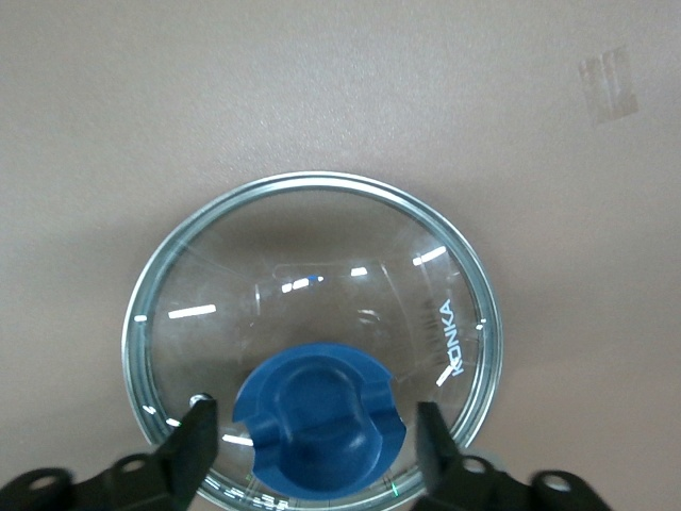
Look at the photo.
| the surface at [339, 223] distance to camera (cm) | 18.1 |
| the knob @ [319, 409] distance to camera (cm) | 15.1 |
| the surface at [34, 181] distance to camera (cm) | 17.1 |
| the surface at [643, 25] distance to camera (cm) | 17.8 |
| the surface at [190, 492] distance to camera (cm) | 12.9 |
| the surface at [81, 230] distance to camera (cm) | 17.6 |
